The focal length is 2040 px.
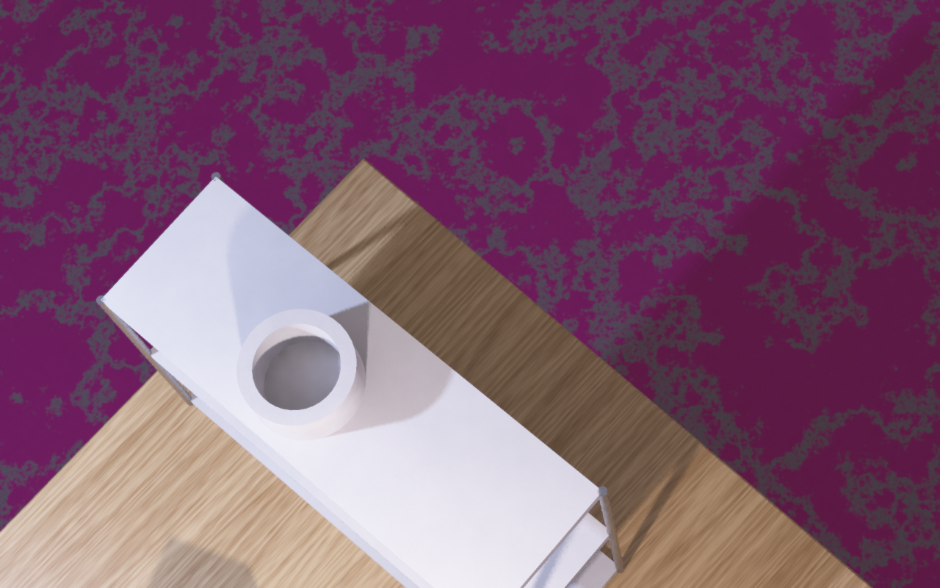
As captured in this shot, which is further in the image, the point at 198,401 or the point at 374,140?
the point at 374,140

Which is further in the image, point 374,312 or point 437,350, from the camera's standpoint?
point 437,350

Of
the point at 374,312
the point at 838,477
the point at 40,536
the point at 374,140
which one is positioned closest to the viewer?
the point at 374,312

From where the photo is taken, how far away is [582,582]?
199.6cm

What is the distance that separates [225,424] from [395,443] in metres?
0.403

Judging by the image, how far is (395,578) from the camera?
79.47 inches

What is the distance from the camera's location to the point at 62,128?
3.291 metres

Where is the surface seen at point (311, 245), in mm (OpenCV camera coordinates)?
(-167, -51, 2158)

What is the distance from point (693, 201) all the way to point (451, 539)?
4.955 ft

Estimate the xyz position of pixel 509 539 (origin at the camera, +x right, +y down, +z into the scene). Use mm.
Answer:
(33, 204, 1696)

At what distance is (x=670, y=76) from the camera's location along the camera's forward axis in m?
3.199

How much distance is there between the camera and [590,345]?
120.89 inches

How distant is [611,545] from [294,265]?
39.5 cm

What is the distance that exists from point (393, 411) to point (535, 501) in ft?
0.479

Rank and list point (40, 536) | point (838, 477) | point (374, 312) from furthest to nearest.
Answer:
point (838, 477), point (40, 536), point (374, 312)

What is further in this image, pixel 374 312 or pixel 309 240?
pixel 309 240

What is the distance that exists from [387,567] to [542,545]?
0.366 m

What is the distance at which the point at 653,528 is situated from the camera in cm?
201.8

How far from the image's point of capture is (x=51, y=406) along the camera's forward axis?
3137 millimetres

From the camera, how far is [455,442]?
5.670 feet

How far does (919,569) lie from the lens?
9.535 feet

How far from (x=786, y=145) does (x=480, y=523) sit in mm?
1571

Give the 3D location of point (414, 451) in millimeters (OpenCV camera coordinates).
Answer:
(-47, 133, 1730)
